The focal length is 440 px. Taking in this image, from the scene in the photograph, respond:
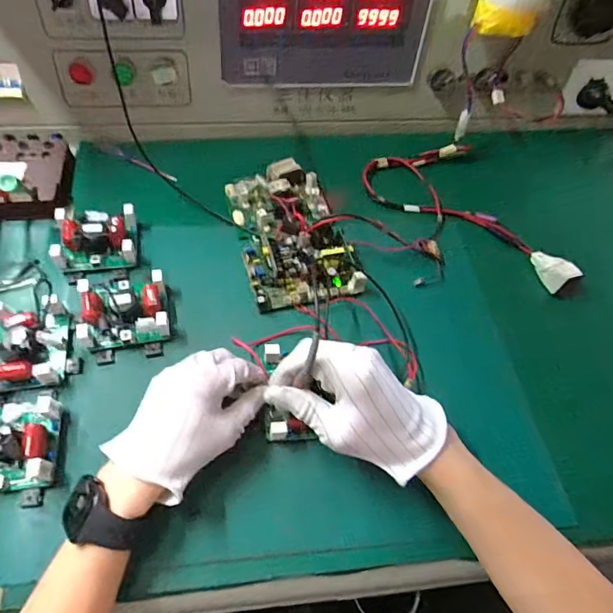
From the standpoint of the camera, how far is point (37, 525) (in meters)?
0.350

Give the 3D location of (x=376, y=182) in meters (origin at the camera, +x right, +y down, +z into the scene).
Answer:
(0.096, -0.175, 0.629)

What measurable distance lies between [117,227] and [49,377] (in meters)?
0.176

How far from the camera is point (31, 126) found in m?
0.561

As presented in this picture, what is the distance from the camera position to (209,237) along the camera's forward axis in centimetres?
53.1

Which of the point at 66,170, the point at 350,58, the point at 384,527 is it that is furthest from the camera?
the point at 350,58

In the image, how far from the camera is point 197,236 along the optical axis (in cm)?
53.0

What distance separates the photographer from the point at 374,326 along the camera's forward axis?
0.485 m

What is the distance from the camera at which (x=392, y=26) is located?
566mm

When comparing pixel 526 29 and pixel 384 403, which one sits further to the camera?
pixel 526 29

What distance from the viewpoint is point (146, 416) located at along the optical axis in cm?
35.2

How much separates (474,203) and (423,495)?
0.608 metres

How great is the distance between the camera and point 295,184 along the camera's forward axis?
0.560 m

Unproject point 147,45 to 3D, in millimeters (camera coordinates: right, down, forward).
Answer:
(-193, -315, 513)

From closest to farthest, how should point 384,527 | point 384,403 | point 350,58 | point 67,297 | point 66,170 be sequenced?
point 384,403, point 384,527, point 67,297, point 66,170, point 350,58

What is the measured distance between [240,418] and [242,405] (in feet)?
0.038

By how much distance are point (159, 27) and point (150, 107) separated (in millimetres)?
94

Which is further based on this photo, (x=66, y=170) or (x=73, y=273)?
(x=66, y=170)

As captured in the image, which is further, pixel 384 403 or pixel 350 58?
pixel 350 58

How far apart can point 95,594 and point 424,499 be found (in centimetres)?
26.2

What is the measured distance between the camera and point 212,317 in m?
0.467

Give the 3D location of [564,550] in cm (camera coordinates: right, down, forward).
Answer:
(20.1, 19.1, 36.9)

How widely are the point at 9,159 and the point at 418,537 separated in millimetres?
612
